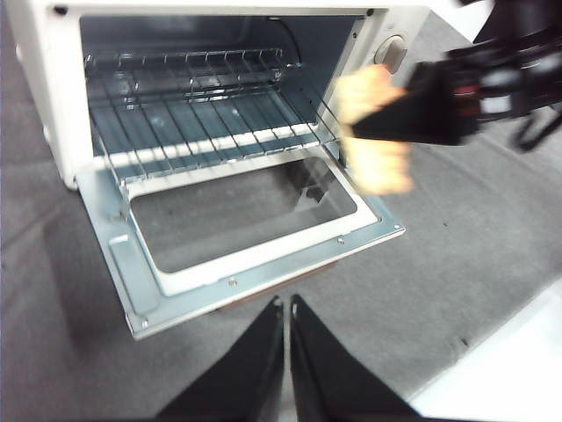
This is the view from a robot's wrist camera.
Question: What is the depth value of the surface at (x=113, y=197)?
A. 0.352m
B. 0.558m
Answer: A

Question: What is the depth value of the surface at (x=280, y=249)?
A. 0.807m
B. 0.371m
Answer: B

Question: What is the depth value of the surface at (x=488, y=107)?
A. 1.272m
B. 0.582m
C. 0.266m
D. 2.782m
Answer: C

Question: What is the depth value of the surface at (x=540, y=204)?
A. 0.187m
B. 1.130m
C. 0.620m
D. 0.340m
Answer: C

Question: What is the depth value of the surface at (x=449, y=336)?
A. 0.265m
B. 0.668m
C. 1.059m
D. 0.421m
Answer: D

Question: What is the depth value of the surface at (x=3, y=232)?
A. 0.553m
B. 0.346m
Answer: B

